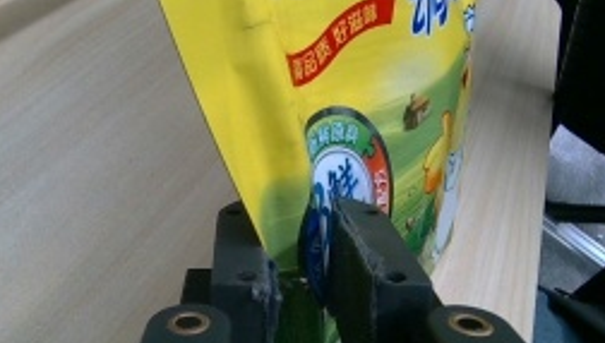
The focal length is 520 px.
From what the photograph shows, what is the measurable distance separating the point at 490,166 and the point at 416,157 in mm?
167

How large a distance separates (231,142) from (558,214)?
157.3 cm

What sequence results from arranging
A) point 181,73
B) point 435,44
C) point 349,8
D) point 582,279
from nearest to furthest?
1. point 349,8
2. point 435,44
3. point 181,73
4. point 582,279

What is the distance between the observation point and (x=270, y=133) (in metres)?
0.09

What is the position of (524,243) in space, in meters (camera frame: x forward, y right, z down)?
(0.256, 0.105, 0.035)

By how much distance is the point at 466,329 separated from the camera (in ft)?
0.23

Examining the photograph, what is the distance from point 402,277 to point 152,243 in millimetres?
106

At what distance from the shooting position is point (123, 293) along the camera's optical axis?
0.487ft

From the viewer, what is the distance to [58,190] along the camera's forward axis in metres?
0.16

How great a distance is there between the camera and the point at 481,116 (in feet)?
1.01

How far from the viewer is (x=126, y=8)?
0.22 meters

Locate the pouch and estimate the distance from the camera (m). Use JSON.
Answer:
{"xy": [344, 65], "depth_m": 0.098}

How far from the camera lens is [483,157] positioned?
0.28 m

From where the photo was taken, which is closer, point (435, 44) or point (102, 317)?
point (435, 44)

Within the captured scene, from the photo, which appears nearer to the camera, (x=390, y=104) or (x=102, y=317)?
(x=390, y=104)

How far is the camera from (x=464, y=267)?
0.739 feet

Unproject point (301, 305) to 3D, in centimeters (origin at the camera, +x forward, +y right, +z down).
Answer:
(9.7, 0.0, 2.5)

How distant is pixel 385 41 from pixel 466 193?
17.0 cm
